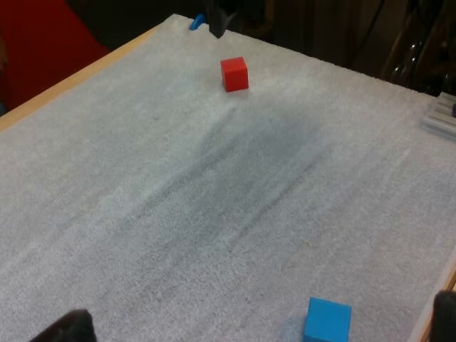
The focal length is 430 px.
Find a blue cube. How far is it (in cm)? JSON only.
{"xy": [328, 321], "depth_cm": 38.3}
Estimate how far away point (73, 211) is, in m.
0.53
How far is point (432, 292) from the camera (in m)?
0.41
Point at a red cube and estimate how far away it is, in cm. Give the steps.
Position in the image: (234, 75)
Edges: (233, 57), (237, 91)
Size in pixels = sqrt((237 - 233)^2 + (91 - 57)^2) = 34 px
Actual size ≈ 5.0 cm
Depth = focal length * actual size / size in pixels = 430 * 5.0 / 34 = 63.2 cm
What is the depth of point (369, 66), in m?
1.53
